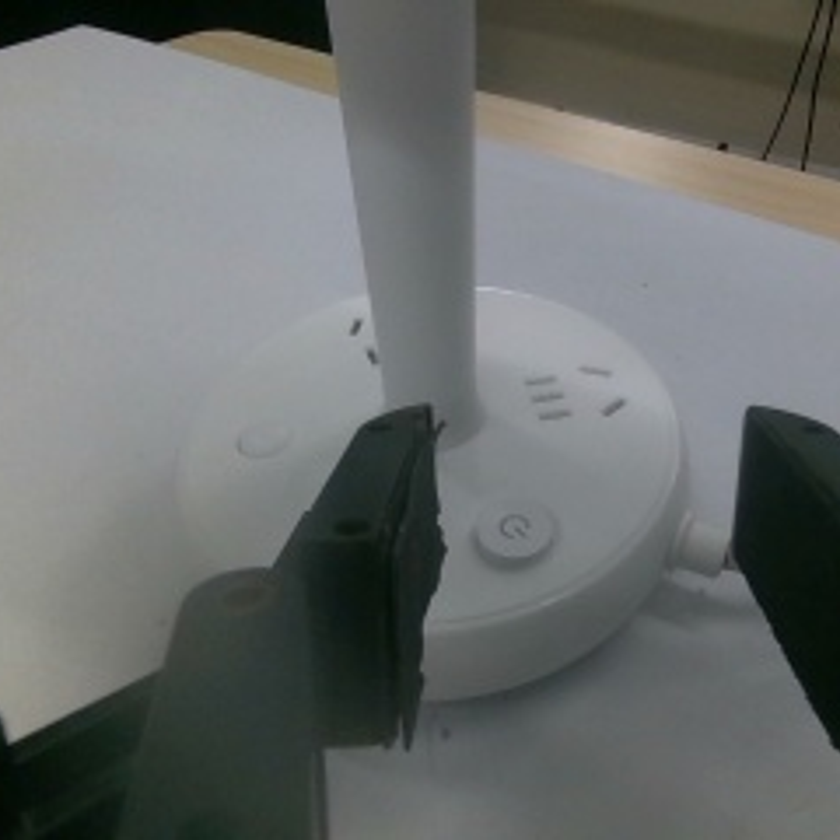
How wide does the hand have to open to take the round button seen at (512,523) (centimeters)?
about 1.5 centimeters
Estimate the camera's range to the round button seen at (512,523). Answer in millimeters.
about 149 millimeters
